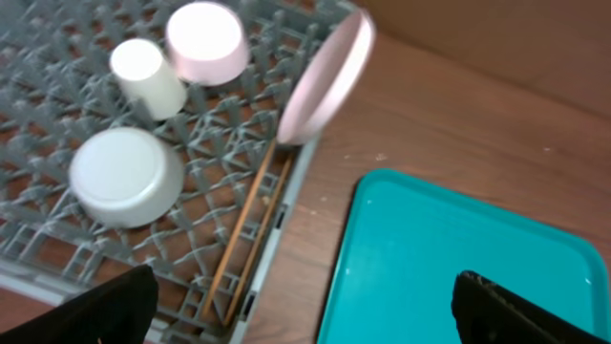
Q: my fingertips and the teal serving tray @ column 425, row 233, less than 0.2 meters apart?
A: No.
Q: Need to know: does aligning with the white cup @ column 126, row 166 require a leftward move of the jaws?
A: Yes.
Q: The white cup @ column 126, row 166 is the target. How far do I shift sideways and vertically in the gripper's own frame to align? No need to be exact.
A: 0.19 meters left and 0.07 meters down.
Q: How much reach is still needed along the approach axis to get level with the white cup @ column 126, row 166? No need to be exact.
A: 0.23 meters.
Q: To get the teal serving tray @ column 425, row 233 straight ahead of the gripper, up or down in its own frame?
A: Down.
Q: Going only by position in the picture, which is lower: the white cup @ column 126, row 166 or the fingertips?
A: The fingertips.
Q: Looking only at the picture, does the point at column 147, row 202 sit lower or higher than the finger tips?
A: Higher.
